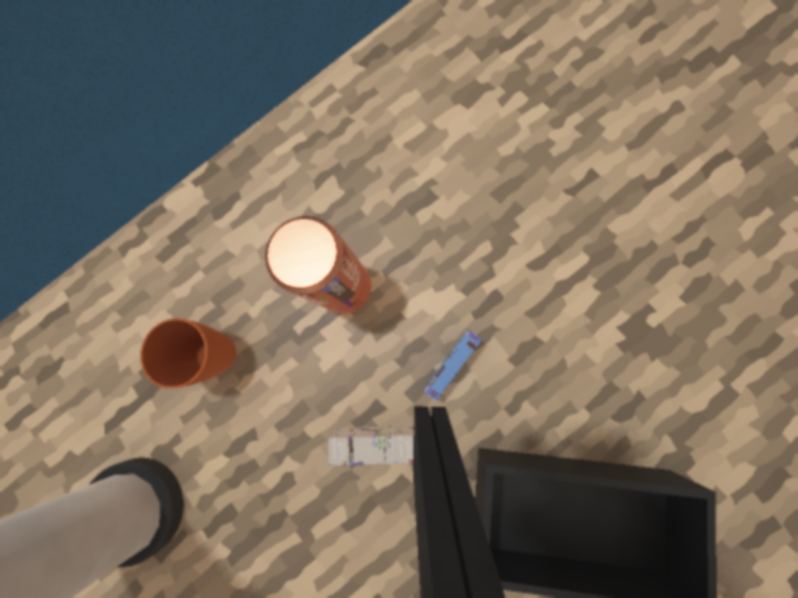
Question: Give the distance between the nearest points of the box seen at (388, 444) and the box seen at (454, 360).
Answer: 0.029 m

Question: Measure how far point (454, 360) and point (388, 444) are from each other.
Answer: 0.089 m

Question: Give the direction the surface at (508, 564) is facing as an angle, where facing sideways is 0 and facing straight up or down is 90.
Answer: 0°

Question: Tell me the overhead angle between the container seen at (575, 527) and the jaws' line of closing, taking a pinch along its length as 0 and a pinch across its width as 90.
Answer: 4°

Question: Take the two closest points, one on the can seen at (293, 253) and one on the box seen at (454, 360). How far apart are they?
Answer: 0.092 m

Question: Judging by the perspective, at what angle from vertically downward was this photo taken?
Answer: 9°

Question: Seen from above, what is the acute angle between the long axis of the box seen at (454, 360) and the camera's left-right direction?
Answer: 52°

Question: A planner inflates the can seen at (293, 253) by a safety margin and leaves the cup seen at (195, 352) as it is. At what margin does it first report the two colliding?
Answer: 0.086 m

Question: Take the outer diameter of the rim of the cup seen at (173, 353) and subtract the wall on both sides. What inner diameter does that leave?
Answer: 0.054 m

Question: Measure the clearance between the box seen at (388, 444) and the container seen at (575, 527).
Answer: 0.053 m

